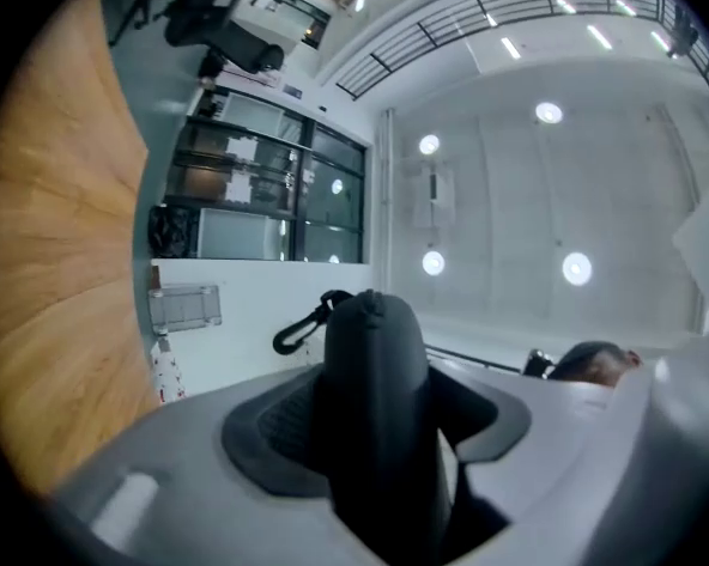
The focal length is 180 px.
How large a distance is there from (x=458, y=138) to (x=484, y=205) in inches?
66.26

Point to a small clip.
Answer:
(294, 328)

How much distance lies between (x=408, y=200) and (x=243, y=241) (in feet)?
11.773

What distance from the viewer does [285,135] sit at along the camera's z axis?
9.420ft

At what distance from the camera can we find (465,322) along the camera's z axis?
3161mm

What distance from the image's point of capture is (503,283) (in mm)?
2623

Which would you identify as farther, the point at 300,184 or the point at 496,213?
the point at 300,184

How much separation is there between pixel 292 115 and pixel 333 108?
2.851 feet

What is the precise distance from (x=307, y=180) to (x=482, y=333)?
4.614m

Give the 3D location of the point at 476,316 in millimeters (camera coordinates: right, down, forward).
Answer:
(2323, 675, 3002)

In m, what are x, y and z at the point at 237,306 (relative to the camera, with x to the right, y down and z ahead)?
(-1.828, 0.384, 2.595)

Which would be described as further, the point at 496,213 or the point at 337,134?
the point at 337,134

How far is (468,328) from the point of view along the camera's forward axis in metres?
3.116

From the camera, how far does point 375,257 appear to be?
4.296 m

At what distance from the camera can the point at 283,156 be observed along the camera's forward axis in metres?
2.979

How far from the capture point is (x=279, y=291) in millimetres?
3026

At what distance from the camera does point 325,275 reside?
357.4 cm
